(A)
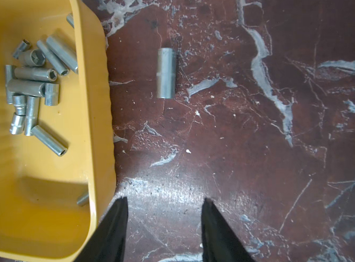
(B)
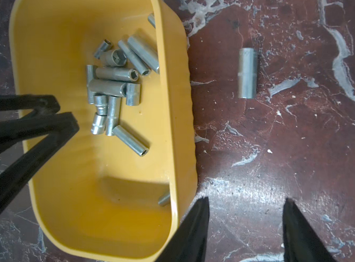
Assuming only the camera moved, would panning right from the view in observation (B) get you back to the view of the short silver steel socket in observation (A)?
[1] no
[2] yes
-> 2
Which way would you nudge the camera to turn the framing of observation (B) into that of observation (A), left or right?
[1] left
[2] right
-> 2
